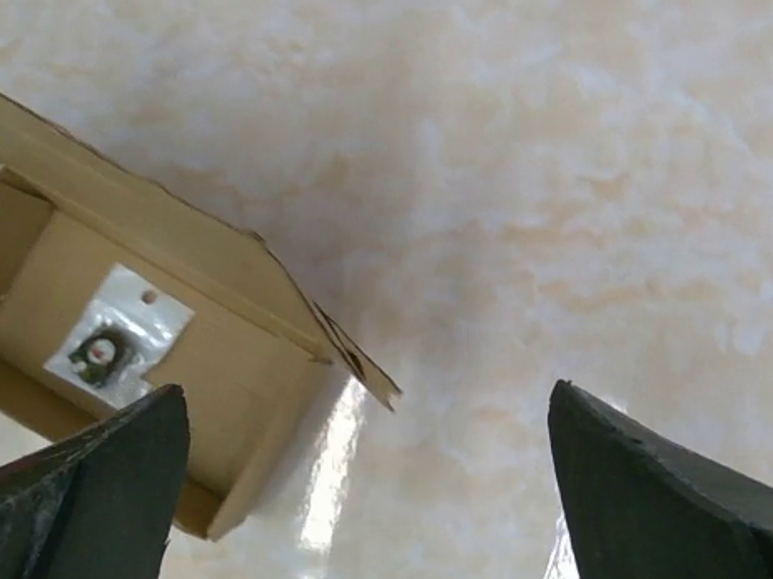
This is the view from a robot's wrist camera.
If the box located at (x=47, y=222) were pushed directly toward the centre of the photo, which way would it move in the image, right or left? Right.
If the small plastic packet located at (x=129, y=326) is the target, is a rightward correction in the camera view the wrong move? Yes.
